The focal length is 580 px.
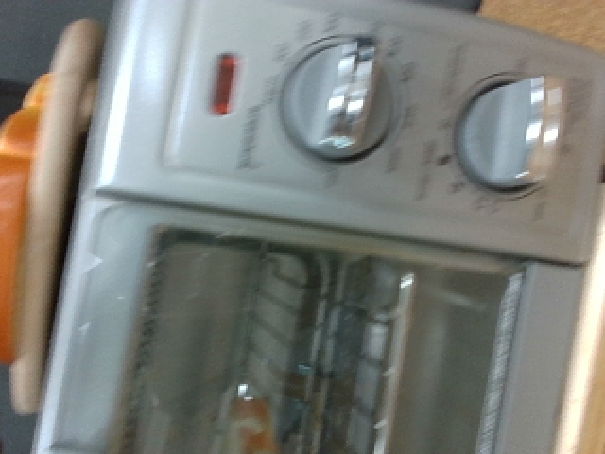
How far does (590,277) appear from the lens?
0.21m

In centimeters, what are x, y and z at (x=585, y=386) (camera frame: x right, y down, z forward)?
(10.0, 5.9, 21.3)

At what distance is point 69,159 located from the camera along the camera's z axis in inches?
8.98

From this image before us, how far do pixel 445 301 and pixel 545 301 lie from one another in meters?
0.04

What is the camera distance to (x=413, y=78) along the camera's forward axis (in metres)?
0.19

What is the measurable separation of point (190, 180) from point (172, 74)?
0.112 feet

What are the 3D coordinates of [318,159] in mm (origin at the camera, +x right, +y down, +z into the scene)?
(2, -22, 190)

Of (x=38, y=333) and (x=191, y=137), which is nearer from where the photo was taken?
(x=191, y=137)

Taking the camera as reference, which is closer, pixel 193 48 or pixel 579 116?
pixel 193 48

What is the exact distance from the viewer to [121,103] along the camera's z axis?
188 mm

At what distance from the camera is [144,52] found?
0.19 m

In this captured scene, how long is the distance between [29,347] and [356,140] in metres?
0.17

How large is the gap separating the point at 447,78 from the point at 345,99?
0.04 meters

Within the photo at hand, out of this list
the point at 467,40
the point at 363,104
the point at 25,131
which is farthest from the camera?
the point at 25,131

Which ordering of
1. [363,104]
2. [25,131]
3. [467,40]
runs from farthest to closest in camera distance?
[25,131], [467,40], [363,104]

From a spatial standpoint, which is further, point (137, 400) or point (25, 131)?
point (25, 131)

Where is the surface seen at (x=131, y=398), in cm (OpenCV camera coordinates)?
(-6.2, 5.9, 20.1)

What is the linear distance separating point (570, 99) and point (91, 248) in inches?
6.85

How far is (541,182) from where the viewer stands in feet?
0.68

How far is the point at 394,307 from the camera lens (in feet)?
0.70

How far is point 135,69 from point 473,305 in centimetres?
14.4

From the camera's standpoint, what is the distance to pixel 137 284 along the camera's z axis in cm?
19.4

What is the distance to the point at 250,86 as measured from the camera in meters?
0.19
